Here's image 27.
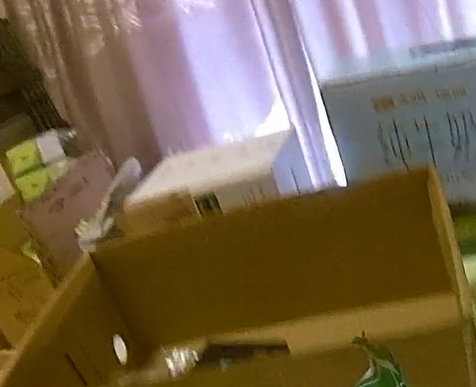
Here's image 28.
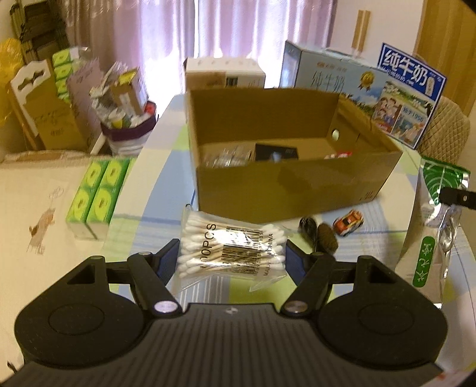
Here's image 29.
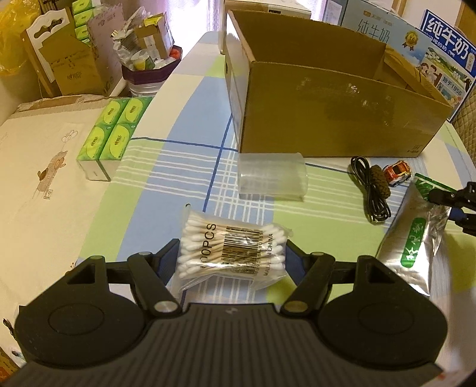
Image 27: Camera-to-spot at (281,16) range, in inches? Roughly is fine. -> approx. 57 inches
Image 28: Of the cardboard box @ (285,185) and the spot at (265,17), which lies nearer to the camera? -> the cardboard box @ (285,185)
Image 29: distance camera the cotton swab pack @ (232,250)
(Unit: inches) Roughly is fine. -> approx. 5 inches
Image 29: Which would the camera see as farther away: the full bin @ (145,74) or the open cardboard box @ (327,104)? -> the full bin
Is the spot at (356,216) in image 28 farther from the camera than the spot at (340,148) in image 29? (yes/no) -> yes
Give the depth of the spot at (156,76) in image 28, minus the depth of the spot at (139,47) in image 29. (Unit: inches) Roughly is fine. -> 22 inches
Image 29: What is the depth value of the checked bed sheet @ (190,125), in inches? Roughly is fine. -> approx. 12 inches
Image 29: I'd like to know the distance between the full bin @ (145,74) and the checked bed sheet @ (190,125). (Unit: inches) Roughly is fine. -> approx. 28 inches
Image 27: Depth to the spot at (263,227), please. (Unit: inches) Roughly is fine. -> approx. 19 inches
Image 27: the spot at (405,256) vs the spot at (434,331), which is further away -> the spot at (405,256)
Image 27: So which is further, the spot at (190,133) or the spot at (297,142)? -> the spot at (190,133)
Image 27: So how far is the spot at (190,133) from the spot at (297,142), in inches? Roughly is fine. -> approx. 45 inches
